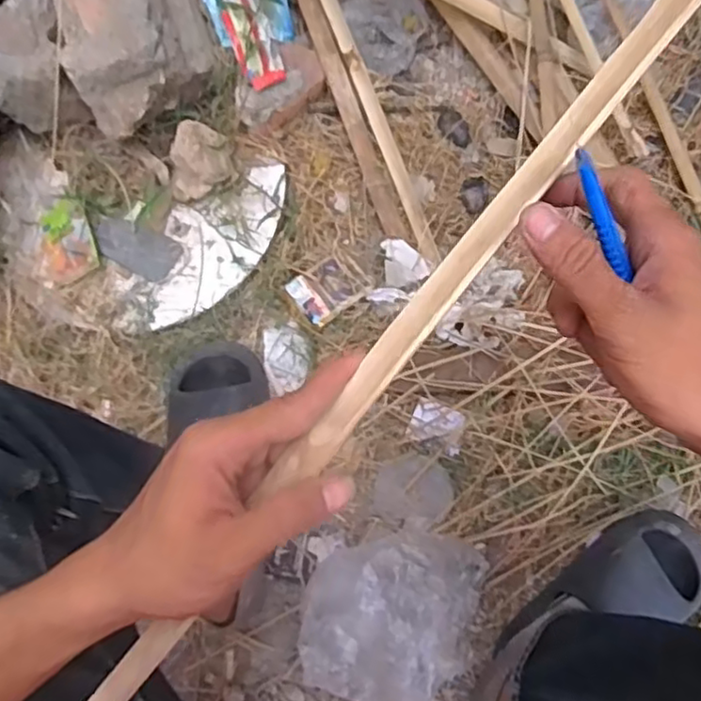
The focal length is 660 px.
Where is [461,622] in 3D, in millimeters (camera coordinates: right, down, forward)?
(128, 301, 737)

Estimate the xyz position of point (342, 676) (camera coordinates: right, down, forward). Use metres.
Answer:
(-0.004, 0.346, 0.724)

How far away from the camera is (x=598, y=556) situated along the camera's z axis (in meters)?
0.720

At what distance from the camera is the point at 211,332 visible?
2.809ft

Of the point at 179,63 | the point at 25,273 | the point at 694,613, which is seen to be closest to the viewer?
the point at 694,613

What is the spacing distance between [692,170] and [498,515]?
1.625ft

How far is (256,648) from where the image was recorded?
805mm

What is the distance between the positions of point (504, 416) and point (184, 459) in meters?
0.527

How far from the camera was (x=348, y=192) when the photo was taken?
2.844 feet

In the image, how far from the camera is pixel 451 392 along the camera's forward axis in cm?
80.0

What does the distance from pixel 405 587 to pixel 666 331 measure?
51.0 centimetres

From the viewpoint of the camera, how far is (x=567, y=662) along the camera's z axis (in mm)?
620

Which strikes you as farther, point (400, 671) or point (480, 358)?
point (480, 358)

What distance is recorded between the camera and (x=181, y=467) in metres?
0.314

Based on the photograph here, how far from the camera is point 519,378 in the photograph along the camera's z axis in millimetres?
765

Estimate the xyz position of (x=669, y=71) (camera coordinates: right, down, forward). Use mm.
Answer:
(430, -373, 834)

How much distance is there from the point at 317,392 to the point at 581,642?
456 millimetres

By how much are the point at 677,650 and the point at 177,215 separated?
733 mm

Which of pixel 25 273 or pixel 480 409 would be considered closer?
pixel 480 409

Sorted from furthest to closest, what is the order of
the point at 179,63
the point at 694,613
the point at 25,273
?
the point at 25,273 → the point at 179,63 → the point at 694,613

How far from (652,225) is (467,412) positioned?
0.531m

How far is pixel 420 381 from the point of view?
2.668 feet
